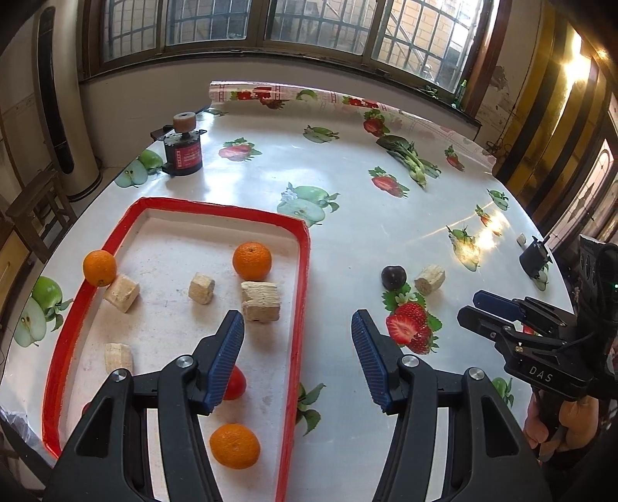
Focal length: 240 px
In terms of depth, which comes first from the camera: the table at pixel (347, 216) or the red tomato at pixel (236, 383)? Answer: the red tomato
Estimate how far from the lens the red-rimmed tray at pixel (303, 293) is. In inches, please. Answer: 7.7 inches
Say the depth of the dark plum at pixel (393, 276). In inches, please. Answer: 9.2 inches
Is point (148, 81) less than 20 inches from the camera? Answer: no
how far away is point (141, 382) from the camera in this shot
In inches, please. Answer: 2.6 inches
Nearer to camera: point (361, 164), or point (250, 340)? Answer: point (250, 340)
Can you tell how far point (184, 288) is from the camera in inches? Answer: 8.2 inches
